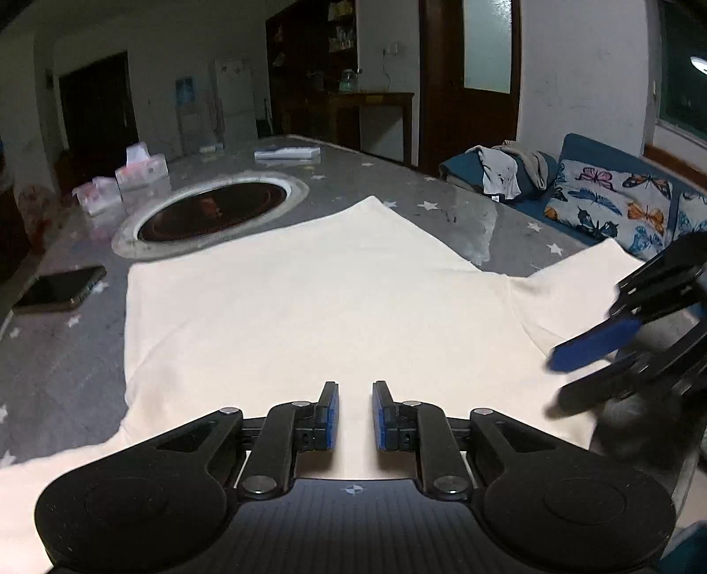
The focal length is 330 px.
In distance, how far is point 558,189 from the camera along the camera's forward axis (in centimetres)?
118.8

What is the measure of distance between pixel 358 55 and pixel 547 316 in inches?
123.59

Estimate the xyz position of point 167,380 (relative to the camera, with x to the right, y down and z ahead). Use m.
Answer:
(-0.114, 0.042, 0.172)

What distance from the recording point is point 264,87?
378.5 cm

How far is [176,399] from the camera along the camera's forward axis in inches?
6.36

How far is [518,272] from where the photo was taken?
0.27 m

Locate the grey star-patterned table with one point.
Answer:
(66,361)

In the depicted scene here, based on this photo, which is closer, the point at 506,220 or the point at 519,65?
the point at 506,220

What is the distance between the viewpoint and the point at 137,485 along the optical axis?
0.05 metres

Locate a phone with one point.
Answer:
(60, 289)

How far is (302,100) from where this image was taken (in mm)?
2034

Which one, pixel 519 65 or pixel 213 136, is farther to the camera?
pixel 213 136

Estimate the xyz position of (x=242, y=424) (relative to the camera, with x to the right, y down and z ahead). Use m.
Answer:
(-0.035, 0.035, 0.093)

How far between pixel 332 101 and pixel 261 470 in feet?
7.38

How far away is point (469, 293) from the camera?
0.23 metres

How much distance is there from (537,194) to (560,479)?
1526 mm

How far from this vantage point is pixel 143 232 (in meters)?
0.39

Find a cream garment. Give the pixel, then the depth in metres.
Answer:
(309, 300), 0.234 metres

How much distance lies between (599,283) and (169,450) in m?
0.33

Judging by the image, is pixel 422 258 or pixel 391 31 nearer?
pixel 422 258

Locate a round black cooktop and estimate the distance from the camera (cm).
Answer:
(212, 212), 42.7 cm
